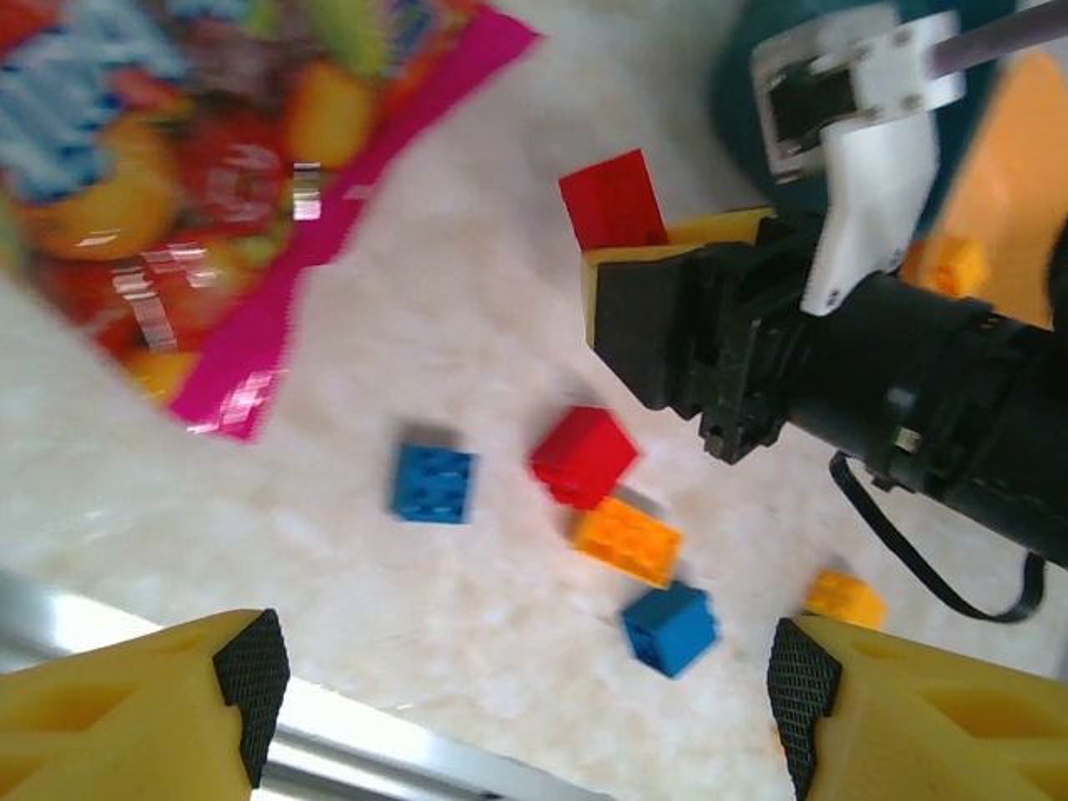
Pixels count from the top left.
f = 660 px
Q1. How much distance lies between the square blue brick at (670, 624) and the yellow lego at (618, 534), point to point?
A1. 57 mm

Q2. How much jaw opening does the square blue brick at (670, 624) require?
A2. 53 mm

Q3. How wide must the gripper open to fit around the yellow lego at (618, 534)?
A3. 31 mm

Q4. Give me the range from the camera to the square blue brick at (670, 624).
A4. 340 mm

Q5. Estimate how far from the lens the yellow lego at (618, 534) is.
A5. 332 mm

